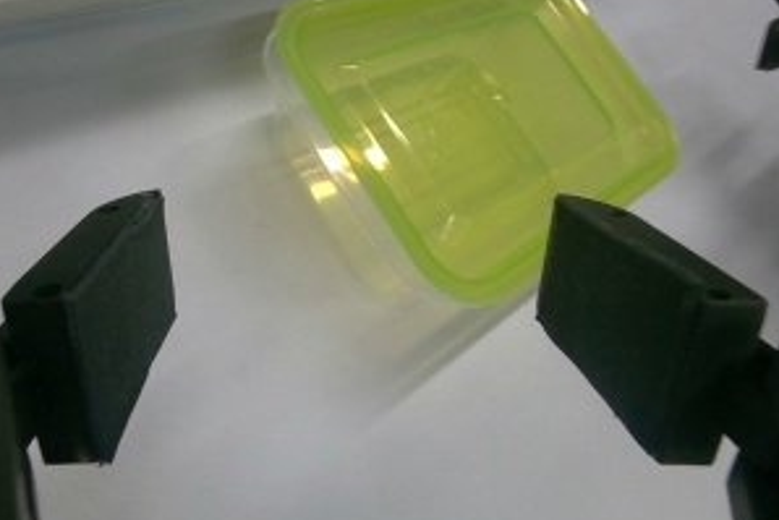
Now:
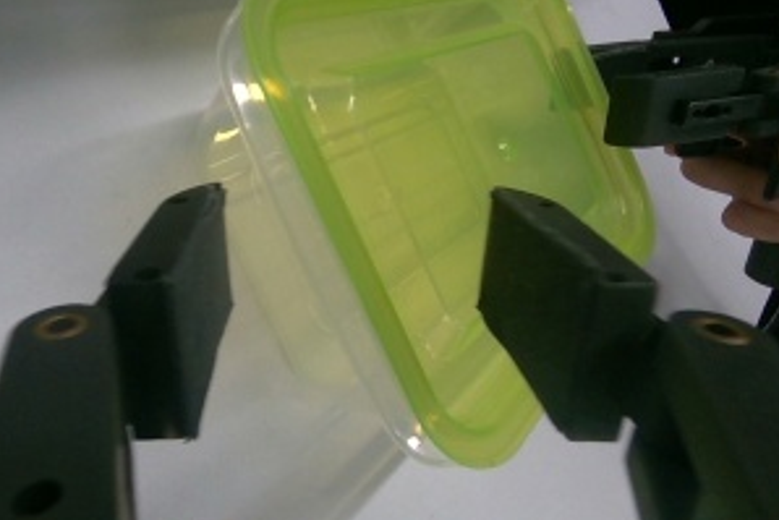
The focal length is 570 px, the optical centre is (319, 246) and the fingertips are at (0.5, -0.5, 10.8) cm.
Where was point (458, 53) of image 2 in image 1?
[470, 37]
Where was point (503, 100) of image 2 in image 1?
[516, 65]
